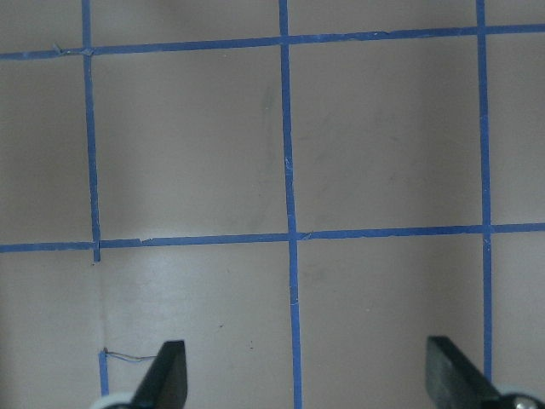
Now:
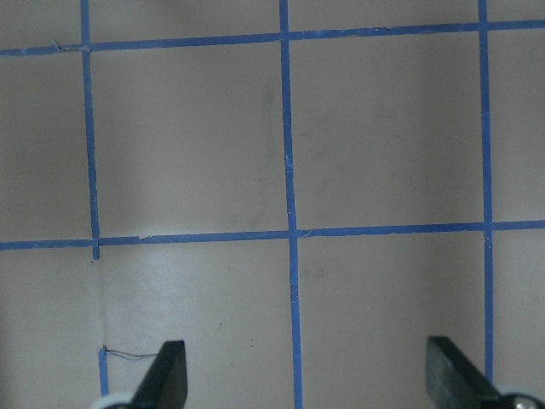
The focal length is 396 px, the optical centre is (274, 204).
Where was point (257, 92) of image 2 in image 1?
[257, 95]
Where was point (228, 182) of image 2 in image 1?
[228, 185]
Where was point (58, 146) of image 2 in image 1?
[59, 149]
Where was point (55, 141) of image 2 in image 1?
[56, 144]
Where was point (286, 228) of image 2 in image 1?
[286, 231]
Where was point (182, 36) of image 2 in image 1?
[183, 40]
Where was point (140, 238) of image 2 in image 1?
[141, 240]
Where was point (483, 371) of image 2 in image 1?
[482, 372]
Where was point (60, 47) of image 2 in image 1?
[61, 50]
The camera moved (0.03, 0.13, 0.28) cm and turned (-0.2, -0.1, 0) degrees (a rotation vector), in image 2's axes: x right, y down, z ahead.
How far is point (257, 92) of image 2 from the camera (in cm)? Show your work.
In image 1: (257, 95)
Lens distortion: small
Corrected for the turn = (257, 95) rotated by (0.2, 0.1, 0) degrees = (258, 94)
Disparity in y = 94 - 92 = 2 px, too small to triangulate
Estimated depth ~ 48.0 cm
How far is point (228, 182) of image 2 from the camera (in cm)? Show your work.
In image 1: (228, 185)
Lens distortion: small
Corrected for the turn = (228, 185) rotated by (0.2, 0.1, 0) degrees = (229, 184)
Disparity in y = 184 - 182 = 2 px, too small to triangulate
Estimated depth ~ 48.7 cm
